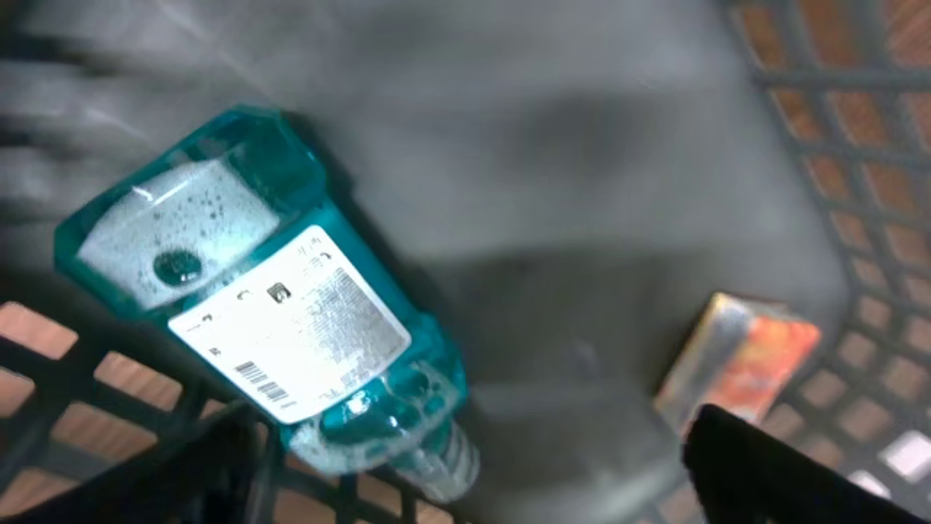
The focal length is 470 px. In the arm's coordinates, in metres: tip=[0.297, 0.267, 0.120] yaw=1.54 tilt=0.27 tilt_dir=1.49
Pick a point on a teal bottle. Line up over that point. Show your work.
Teal bottle: at (218, 249)
Where the gripper would land: (396, 229)
Error right in the image ≈ -0.056 m
Error up in the image ≈ 0.012 m (as if seen from straight overhead; perspective puts the point's pixel below the landing spot)
Image right, in the arm's axes = (cos(yaw), sin(yaw)) = (cos(1.54), sin(1.54)) = (0.031, 1.000)
Image up, in the arm's axes = (-sin(yaw), cos(yaw)) = (-1.000, 0.031)
Move = error right * image right + error up * image up = -0.056 * (0.031, 1.000) + 0.012 * (-1.000, 0.031) = (-0.014, -0.056) m
Target = tip + move = (0.297, 0.267) + (-0.014, -0.056) = (0.283, 0.211) m
Distance to move = sqrt((-0.014)^2 + (-0.056)^2) = 0.058 m
Lined up already (within 0.02 m)? 0.058 >= 0.02, so no
